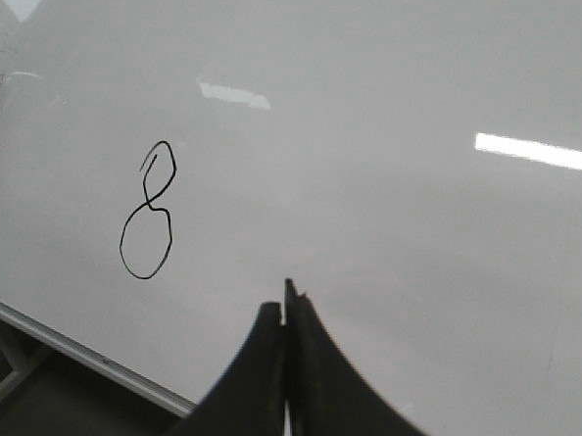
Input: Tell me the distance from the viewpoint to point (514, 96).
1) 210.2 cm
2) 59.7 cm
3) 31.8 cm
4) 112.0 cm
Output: 3)
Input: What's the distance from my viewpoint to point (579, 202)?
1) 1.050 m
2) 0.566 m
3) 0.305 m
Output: 3)
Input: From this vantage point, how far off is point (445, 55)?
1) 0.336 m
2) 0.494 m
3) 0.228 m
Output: 1)
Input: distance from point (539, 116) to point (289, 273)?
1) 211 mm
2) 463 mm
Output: 1)
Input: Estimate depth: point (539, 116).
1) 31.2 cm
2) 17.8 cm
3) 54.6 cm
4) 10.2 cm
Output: 1)
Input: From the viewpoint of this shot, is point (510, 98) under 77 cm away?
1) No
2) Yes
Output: 2)
